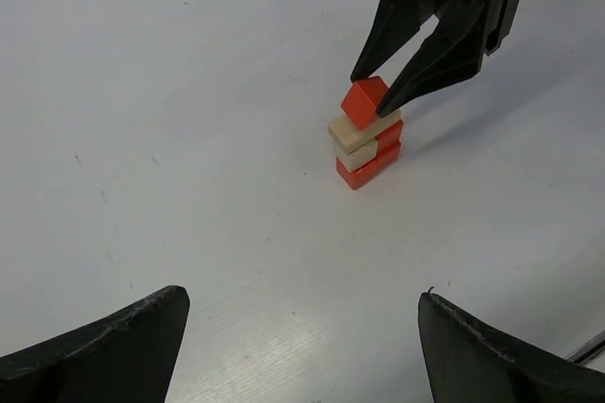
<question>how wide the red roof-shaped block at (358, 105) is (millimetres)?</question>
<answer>about 38 millimetres</answer>
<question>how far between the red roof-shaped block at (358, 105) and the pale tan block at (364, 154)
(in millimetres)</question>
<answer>about 55 millimetres</answer>
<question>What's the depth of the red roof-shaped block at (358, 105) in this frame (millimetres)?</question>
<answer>about 338 millimetres</answer>
